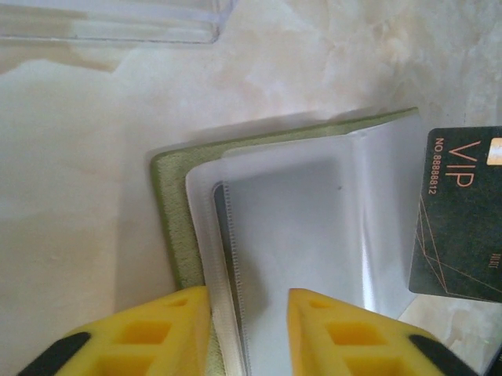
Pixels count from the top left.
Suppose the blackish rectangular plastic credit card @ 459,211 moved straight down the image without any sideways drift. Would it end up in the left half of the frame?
No
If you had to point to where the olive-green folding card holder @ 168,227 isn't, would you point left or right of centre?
Right
